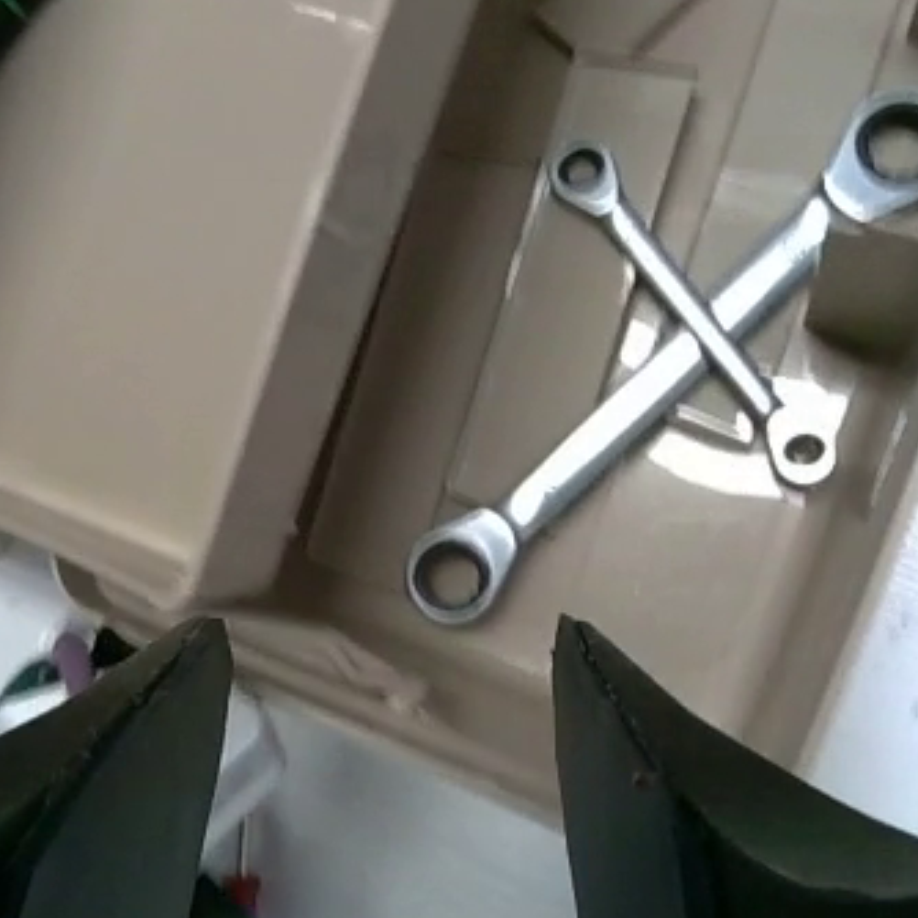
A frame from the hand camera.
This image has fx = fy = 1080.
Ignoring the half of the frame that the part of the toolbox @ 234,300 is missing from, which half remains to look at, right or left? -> left
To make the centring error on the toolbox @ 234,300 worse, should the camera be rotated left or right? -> right
